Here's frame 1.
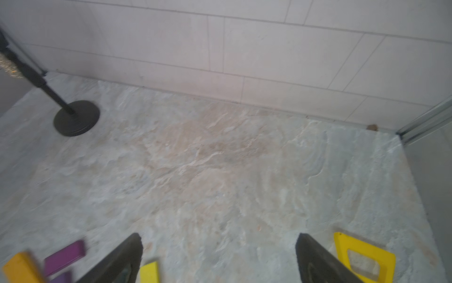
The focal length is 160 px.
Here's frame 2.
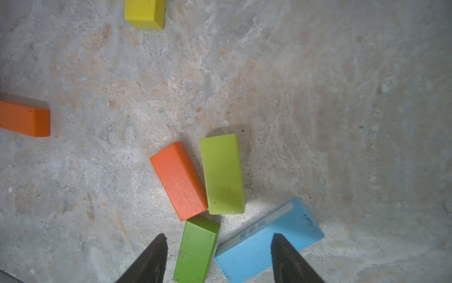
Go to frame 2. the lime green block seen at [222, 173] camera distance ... 12.9 centimeters
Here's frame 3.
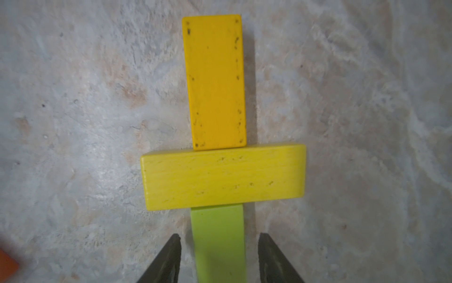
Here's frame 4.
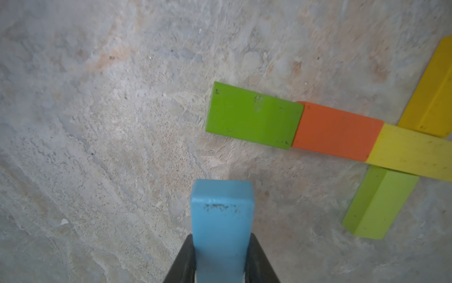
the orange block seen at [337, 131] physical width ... 3.0 centimeters
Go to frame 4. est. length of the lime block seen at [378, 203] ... 6.3 centimeters
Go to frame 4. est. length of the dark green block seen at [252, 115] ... 6.2 centimeters
